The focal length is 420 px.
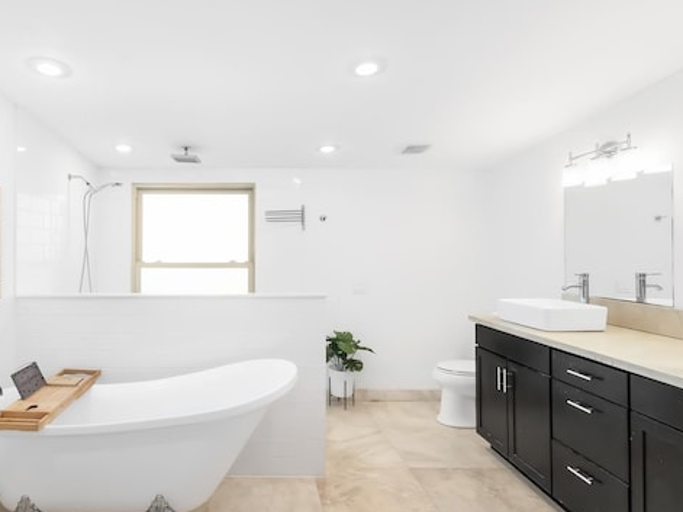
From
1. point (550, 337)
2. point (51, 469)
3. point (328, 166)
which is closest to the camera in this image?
point (51, 469)

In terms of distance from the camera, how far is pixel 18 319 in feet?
7.95

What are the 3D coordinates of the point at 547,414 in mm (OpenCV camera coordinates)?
(1078, 830, 2310)

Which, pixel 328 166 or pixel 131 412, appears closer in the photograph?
pixel 131 412

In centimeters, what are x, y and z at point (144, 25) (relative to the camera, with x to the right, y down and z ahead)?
(-78, -91, 161)

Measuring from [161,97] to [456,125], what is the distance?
1889 mm

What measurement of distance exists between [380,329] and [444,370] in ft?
2.88

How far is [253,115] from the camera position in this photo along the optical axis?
2.64m

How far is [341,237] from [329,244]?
133 mm

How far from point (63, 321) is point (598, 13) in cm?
306

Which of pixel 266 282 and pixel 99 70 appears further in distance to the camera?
pixel 266 282

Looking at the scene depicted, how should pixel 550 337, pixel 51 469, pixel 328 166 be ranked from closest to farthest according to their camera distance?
pixel 51 469 → pixel 550 337 → pixel 328 166

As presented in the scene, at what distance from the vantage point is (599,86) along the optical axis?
2.32 meters

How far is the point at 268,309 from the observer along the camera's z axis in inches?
101

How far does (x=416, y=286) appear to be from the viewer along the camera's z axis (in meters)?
4.17

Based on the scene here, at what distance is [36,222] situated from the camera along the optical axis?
2.68 m

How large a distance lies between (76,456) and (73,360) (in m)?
0.90

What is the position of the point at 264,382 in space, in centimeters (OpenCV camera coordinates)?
(-43, 70, 235)

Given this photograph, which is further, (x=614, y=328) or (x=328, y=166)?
(x=328, y=166)

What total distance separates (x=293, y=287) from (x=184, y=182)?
58.1 inches

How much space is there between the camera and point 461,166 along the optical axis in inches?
160

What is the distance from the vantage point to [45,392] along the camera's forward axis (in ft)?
6.73

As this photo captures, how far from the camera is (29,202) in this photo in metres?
2.58
